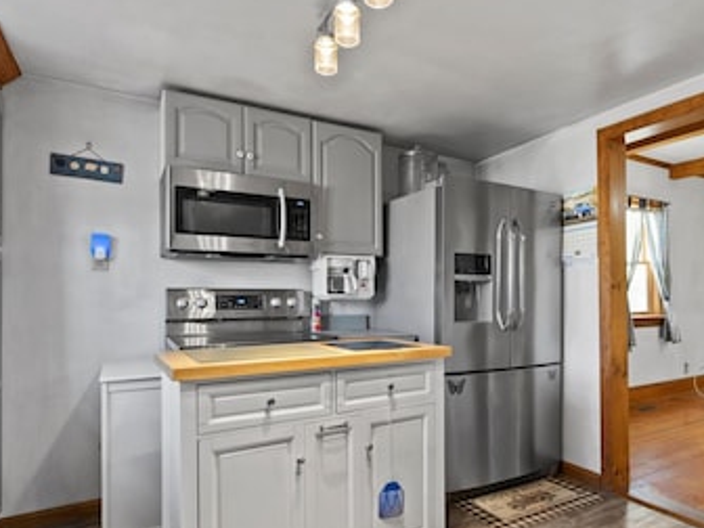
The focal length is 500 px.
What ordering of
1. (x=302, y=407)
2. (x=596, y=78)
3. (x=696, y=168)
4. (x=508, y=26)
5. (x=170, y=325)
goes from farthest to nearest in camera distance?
1. (x=696, y=168)
2. (x=170, y=325)
3. (x=596, y=78)
4. (x=508, y=26)
5. (x=302, y=407)

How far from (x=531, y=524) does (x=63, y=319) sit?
2.69 metres

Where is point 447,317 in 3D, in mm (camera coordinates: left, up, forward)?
(-581, -320, 2863)

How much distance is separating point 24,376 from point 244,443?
167 centimetres

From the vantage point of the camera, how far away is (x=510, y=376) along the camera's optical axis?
2966 millimetres

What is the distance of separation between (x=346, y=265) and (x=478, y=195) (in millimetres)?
939

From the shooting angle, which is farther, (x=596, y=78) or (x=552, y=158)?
(x=552, y=158)

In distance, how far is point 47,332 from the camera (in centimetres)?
281

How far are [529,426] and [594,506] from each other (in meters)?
0.56

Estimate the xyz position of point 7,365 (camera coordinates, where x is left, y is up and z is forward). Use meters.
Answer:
(1.71, -0.53, 2.72)

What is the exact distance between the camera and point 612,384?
9.28 feet

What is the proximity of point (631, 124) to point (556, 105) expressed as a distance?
0.45 meters

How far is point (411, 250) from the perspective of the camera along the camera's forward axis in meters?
3.13

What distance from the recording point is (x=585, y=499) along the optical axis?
2.69 metres

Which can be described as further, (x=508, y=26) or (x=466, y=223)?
(x=466, y=223)

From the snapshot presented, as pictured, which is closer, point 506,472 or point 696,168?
point 506,472

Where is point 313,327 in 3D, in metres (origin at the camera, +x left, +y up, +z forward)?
(0.22, -0.43, 3.33)

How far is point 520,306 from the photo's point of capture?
9.87ft

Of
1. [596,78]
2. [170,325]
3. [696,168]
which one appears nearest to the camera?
[596,78]

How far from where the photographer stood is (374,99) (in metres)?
2.97

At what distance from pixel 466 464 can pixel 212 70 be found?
2.53 m

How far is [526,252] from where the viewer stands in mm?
3071

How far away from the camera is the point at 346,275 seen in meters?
3.25
